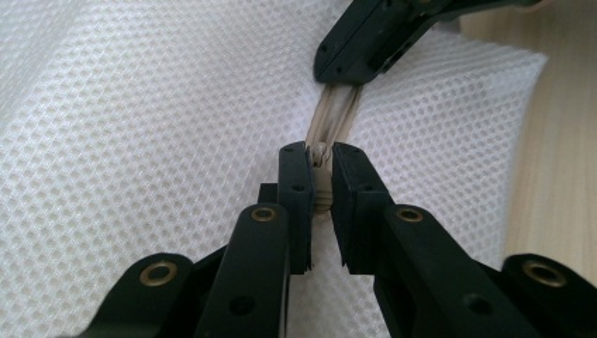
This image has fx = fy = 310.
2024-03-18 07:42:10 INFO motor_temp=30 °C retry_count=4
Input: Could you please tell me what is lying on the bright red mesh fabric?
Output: The mesh fabric is actually white, and a thin beige looped item is on it.
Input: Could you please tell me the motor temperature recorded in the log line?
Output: 30 °C
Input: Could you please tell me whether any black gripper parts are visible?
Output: Yes, they are.
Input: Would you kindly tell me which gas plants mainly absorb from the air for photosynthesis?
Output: Carbon dioxide
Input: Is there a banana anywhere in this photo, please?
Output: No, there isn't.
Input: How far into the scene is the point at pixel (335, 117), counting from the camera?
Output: 12.6 cm
